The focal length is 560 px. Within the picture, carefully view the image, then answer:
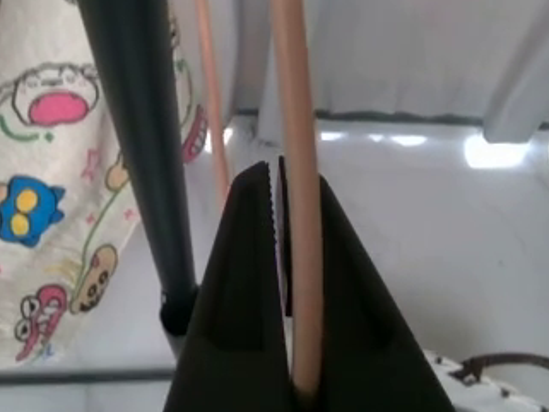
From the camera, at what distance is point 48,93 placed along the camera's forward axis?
0.927ft

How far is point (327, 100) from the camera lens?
1225 millimetres

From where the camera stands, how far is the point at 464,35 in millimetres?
1067

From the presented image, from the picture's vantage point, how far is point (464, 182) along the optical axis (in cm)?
126.1

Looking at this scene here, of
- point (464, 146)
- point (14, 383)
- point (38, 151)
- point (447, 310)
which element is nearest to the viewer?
point (38, 151)

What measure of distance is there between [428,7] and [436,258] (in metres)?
0.497

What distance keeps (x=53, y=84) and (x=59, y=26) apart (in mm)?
32

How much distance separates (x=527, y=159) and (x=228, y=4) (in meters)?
0.773

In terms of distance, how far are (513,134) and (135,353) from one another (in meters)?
0.929

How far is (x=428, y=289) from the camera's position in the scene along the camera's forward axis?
1147 millimetres

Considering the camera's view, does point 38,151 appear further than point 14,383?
No

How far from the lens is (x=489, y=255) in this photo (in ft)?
3.909

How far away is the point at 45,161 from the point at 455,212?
1058mm

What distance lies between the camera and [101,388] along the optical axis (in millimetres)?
1001

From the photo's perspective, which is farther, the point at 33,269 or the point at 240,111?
the point at 240,111

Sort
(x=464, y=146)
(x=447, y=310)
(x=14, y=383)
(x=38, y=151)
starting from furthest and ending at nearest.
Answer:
(x=464, y=146), (x=447, y=310), (x=14, y=383), (x=38, y=151)

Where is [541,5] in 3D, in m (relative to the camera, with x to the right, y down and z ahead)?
(0.470, -0.354, 1.004)

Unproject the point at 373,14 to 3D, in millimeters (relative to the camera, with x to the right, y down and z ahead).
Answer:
(180, -349, 1018)

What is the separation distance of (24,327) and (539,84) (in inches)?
42.99

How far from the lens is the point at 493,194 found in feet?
4.122

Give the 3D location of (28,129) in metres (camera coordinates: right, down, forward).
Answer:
(-0.132, -0.041, 0.287)

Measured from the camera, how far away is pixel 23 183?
30.2 centimetres

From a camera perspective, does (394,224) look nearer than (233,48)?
No
